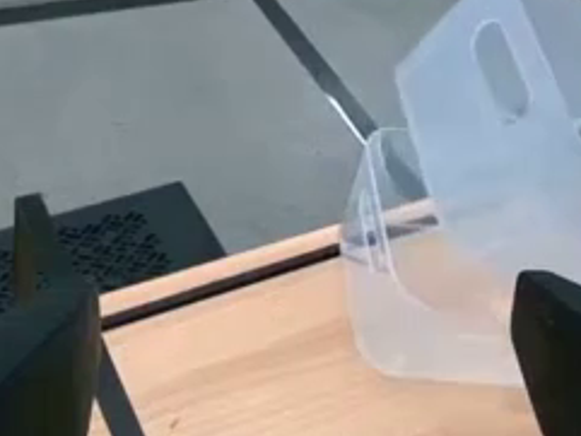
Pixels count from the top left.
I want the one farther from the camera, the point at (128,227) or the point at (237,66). point at (237,66)
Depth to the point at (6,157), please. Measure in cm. 163.3
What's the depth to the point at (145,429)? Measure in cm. 41.9
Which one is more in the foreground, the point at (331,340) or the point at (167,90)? point at (331,340)
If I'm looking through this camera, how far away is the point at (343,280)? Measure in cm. 51.9
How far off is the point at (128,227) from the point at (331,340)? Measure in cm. 46.5
